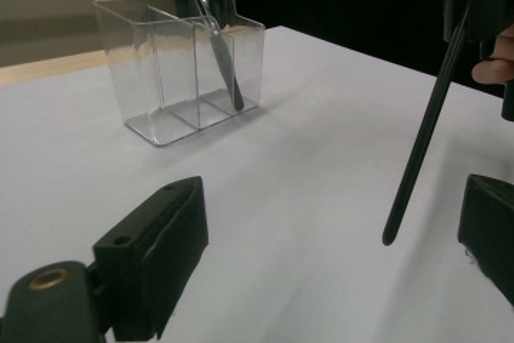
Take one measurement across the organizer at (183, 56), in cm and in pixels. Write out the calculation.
Actual size ≈ 13.1 cm
Opposite edges: (110, 72), (260, 72)
Size in pixels = 260 − 110 = 150 px
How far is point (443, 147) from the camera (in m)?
0.333
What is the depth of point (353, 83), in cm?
43.5
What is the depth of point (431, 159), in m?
0.311
